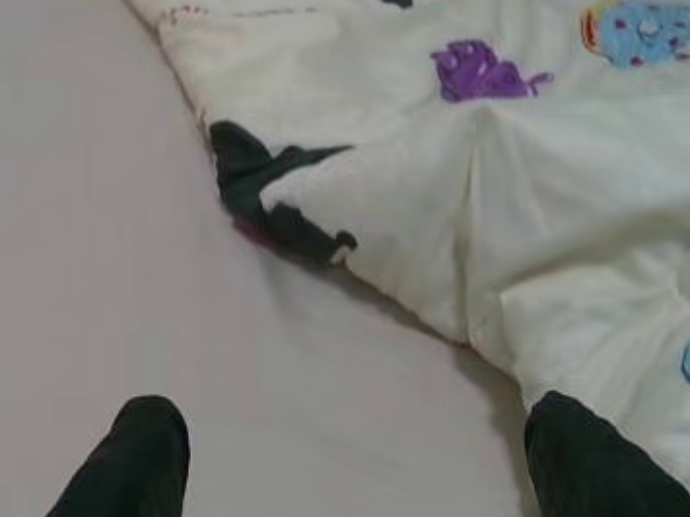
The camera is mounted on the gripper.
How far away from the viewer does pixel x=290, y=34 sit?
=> Maybe 69.3cm.
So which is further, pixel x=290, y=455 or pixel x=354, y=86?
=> Pixel x=354, y=86 lies farther out.
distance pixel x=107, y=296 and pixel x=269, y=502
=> Around 19.1cm.
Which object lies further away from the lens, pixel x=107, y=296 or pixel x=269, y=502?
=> Pixel x=107, y=296, it's more distant.
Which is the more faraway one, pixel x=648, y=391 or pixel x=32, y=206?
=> Pixel x=32, y=206 is more distant.
